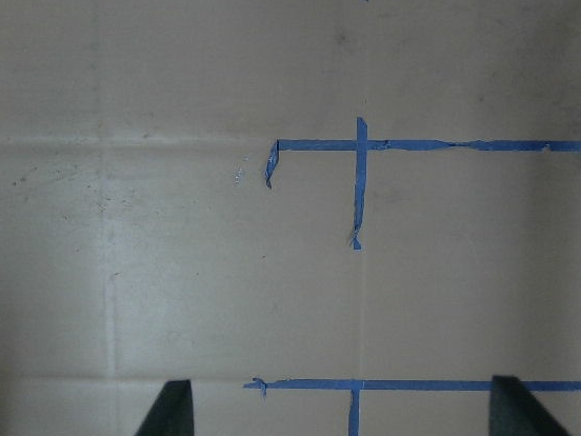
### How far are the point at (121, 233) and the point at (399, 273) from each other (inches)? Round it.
11 in.

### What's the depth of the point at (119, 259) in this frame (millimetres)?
490 mm.

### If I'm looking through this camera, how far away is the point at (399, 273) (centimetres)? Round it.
48 cm.

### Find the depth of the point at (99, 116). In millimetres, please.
475 mm.

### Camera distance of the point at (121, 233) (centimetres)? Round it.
49 cm.

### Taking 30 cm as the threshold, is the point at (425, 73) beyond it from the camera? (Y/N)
Y.

